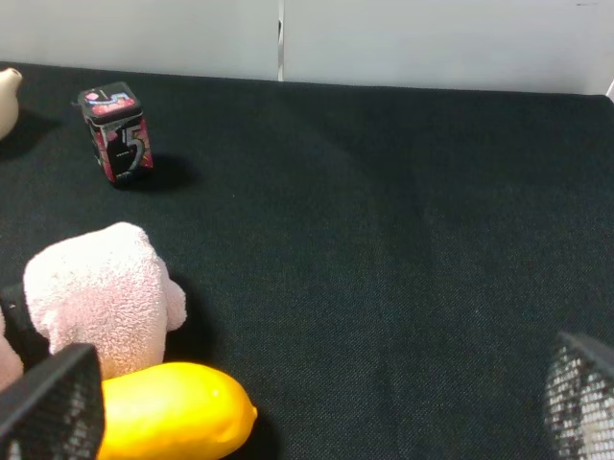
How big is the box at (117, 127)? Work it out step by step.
Real span ≈ 8.3 cm
Opposite edges: (104, 86), (133, 178)
Span in the image = √((133 - 104)² + (178 - 86)²) = 96 px
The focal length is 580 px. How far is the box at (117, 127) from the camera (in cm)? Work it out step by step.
Depth = focal length × real span / span in the image = 580 × 8.3 / 96 = 50.1 cm
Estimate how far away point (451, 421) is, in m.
0.396
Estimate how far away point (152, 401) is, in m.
0.338
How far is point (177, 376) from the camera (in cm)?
35.2
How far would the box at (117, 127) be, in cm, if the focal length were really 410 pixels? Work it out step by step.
Depth = focal length × real span / span in the image = 410 × 8.3 / 96 = 35.4 cm
